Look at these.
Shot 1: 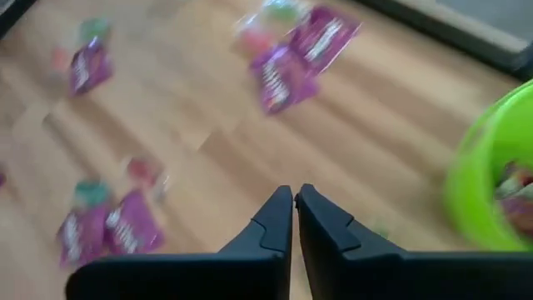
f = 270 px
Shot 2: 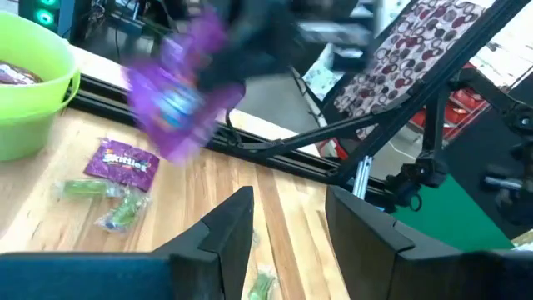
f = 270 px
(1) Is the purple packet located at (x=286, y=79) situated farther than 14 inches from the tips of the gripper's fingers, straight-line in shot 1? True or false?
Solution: false
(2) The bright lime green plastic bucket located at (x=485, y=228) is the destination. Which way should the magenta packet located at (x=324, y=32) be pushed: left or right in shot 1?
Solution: right
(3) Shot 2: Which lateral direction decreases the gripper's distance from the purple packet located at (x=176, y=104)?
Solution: left
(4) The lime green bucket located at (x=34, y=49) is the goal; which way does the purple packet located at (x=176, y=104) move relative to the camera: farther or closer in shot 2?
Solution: farther
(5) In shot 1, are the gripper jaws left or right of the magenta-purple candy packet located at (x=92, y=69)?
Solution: right
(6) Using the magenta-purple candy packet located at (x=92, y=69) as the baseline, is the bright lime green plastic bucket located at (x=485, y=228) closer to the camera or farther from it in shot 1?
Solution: closer
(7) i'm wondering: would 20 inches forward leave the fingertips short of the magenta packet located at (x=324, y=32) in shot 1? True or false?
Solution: false
